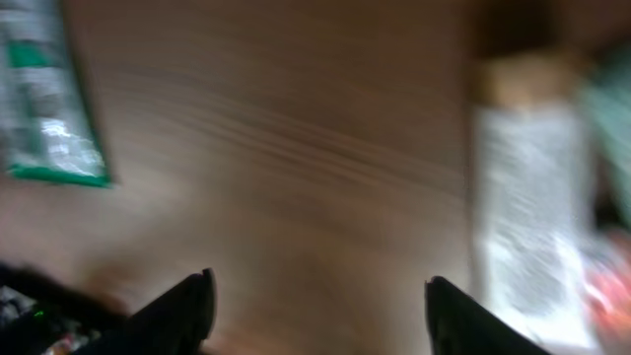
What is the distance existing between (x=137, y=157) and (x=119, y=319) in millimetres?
284

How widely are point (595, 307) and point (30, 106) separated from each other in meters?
0.54

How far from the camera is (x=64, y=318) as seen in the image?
46.5 cm

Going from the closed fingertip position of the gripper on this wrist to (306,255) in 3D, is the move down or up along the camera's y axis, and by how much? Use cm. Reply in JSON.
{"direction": "down", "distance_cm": 4.2}

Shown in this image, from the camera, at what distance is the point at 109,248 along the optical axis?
0.40 metres

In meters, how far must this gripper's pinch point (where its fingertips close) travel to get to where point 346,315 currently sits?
0.26

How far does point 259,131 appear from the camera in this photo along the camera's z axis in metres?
0.27

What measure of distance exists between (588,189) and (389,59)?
0.16 meters

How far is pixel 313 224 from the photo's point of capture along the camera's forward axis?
0.29 metres

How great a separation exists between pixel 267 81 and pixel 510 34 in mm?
169

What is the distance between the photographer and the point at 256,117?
0.27 meters

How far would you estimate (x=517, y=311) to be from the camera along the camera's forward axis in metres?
0.25

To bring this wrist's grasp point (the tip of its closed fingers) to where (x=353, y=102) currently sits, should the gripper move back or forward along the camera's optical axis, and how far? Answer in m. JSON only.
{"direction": "forward", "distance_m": 0.146}

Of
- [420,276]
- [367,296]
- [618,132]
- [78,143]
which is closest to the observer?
[618,132]

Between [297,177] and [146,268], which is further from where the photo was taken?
[146,268]

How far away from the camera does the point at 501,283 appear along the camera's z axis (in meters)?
0.25

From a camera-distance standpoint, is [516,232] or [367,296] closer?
[516,232]

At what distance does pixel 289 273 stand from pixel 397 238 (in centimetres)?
12.0

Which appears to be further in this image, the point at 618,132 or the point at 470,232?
the point at 470,232

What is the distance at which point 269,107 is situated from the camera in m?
0.26

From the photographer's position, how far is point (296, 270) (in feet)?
1.06

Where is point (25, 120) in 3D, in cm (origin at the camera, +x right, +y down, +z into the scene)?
(-30.6, -5.9, 33.8)

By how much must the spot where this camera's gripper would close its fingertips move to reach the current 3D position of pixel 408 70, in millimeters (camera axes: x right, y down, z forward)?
(67, -108, 126)

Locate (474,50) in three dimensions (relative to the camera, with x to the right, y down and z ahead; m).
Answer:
(0.104, -0.081, 0.204)

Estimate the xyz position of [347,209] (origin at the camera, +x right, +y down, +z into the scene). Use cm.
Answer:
(3.0, 2.9, 27.7)

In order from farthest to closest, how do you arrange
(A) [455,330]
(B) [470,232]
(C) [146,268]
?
(C) [146,268] → (B) [470,232] → (A) [455,330]

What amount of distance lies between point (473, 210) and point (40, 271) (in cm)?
59.6
